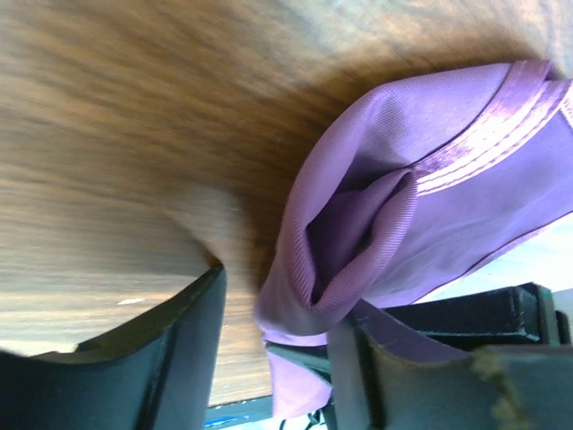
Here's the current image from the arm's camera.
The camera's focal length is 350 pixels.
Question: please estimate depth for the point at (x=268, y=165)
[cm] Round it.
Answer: I'd say 11cm.

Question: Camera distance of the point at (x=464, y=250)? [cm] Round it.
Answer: Estimated at 19cm.

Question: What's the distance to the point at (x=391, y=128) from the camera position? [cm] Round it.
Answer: 9cm.

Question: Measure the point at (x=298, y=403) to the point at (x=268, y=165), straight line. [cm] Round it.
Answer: About 20cm apart.

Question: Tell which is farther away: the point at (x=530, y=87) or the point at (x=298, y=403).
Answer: The point at (x=298, y=403) is deeper.

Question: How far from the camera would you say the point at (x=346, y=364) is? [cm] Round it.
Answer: I'd estimate 8cm.

